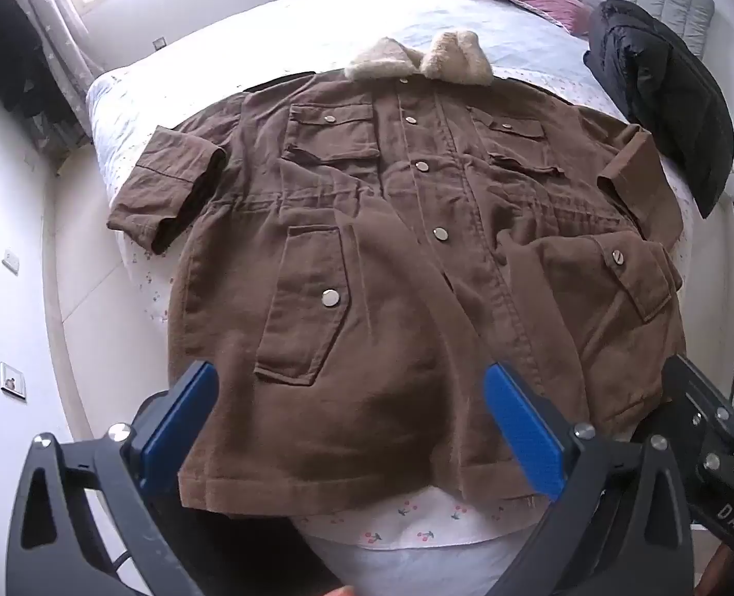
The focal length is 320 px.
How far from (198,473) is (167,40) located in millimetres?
2405

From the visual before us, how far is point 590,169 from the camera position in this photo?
33.3cm

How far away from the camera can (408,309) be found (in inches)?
9.17

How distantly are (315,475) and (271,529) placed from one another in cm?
8.1

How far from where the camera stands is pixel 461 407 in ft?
0.613

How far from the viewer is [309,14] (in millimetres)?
781

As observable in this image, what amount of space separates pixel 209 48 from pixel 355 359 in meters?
1.099

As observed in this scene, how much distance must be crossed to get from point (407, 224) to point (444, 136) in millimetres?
183

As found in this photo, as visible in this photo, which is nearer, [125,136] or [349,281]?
[349,281]

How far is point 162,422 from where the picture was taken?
0.071 metres

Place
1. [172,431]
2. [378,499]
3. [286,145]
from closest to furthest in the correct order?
[172,431] < [378,499] < [286,145]

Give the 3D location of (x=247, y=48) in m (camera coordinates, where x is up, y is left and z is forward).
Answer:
(0.707, 0.331, 0.645)

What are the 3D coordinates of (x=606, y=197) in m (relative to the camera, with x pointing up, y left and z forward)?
(0.123, -0.310, 0.306)

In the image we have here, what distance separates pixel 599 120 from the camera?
0.363 metres

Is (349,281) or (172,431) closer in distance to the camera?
(172,431)

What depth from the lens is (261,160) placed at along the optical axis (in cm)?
35.3

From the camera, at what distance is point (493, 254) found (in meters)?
0.270

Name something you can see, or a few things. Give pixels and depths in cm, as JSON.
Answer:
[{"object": "large brown jacket", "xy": [387, 240], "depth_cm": 25.3}, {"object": "beige fleece collar", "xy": [416, 58], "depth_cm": 42.8}]
